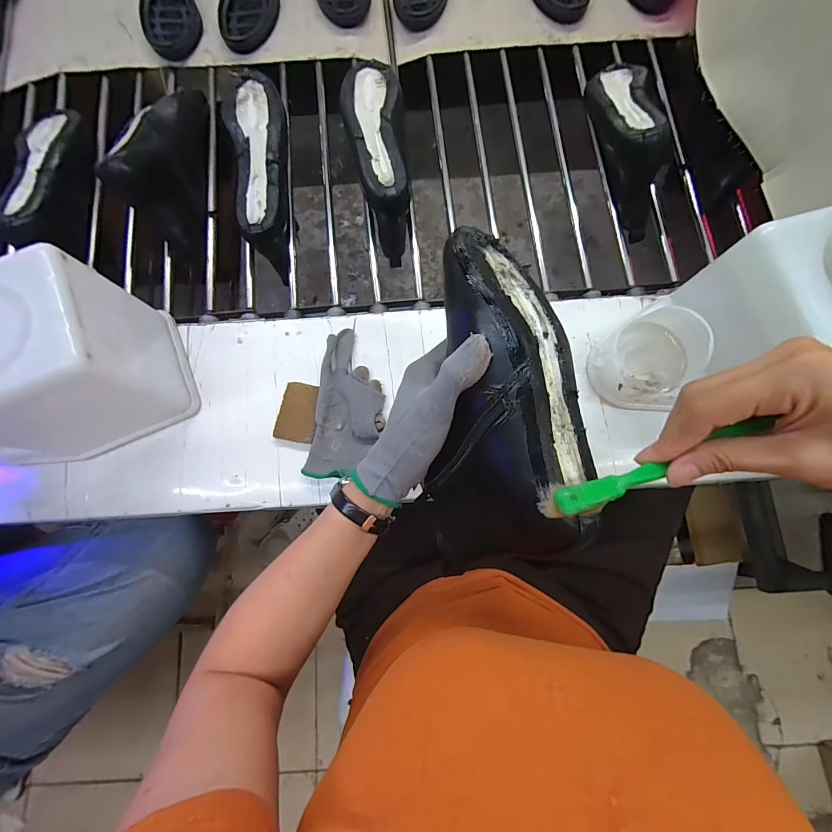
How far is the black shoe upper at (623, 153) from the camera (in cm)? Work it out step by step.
Opposite edges: (599, 71), (645, 236)
Physical size ≈ 22.9 cm
Apparent size = √((645 - 599)² + (236 - 71)²) = 171 px
Focal length ≈ 380 px
Depth = focal length × physical size / apparent size = 380 × 22.9 / 171 = 50.9 cm
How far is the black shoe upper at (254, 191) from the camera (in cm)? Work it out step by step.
Opposite edges: (253, 70), (284, 286)
Physical size ≈ 30.0 cm
Apparent size = √((284 - 253)² + (286 - 70)²) = 218 px
Depth = focal length × physical size / apparent size = 380 × 30.0 / 218 = 52.3 cm
